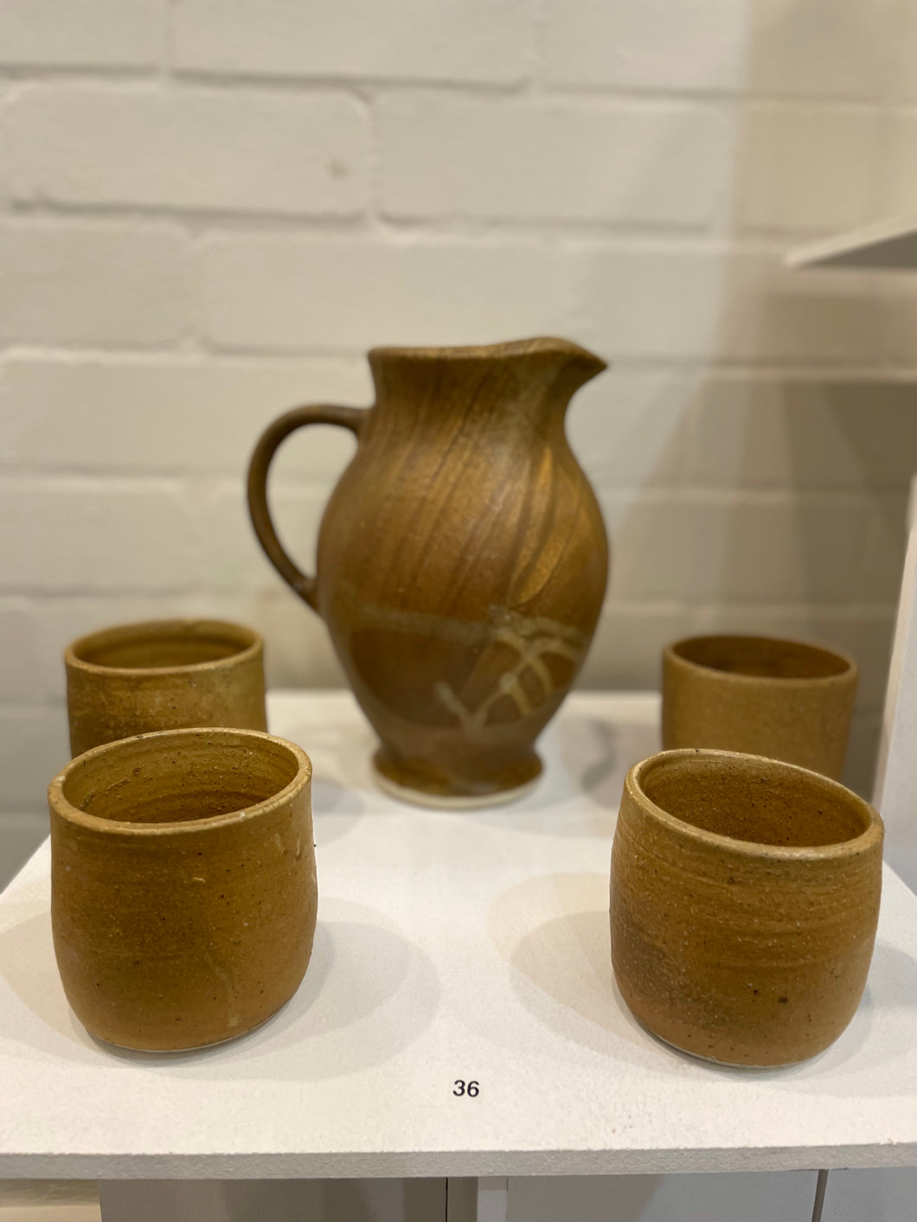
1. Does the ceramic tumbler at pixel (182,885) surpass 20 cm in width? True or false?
False
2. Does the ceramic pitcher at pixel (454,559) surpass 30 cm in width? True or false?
False
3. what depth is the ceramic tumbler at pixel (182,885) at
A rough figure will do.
38 cm
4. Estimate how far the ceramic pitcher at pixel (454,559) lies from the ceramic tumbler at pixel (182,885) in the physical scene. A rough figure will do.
19 cm
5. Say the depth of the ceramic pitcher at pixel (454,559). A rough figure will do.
51 cm
